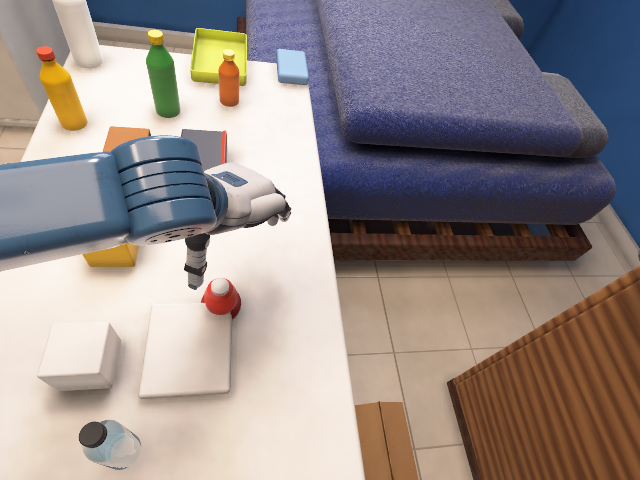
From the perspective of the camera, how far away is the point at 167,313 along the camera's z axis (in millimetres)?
681

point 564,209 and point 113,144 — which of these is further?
point 564,209

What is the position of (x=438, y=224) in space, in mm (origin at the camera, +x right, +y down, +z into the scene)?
(494, -65, 1624)

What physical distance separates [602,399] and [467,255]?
0.865 metres

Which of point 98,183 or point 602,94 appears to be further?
point 602,94

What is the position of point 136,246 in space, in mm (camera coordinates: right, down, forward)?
(-349, 12, 739)

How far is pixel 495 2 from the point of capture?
192.6 cm

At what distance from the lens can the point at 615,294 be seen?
0.799 metres

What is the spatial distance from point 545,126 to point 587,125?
0.220 m

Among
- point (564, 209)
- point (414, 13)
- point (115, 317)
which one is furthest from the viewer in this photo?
point (414, 13)

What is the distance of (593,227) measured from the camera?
210.3 centimetres

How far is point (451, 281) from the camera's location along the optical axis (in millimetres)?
1735

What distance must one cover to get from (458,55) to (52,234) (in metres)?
1.594

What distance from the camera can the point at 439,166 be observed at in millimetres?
1363

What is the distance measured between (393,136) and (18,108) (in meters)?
1.644

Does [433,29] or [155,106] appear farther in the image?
[433,29]

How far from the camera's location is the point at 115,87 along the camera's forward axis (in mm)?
1007

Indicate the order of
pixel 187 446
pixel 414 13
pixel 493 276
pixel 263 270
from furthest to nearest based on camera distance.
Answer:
pixel 493 276 → pixel 414 13 → pixel 263 270 → pixel 187 446

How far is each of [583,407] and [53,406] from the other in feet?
3.388

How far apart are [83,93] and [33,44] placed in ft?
3.507

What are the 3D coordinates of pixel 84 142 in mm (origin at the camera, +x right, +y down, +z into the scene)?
(-535, -222, 885)

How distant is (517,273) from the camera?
182.8cm

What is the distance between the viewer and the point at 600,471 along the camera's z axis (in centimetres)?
82.3
